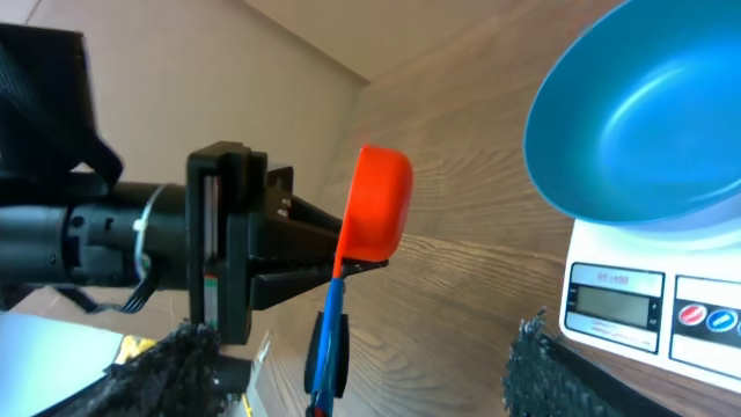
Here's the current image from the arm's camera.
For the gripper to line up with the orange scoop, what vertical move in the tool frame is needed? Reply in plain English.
0.6 centimeters up relative to the gripper axis.

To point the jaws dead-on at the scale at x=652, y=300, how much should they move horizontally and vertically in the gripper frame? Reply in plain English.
Go 19.6 centimeters to the right and 9.5 centimeters down.

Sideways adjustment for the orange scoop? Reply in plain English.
Maybe 0.5 centimeters to the right.

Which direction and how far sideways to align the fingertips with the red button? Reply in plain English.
Should be 20.7 centimeters to the right.

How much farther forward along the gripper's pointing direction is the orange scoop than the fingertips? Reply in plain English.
Still 8.2 centimeters.

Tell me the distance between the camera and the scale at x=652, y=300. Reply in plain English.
Roughly 25.7 centimeters.

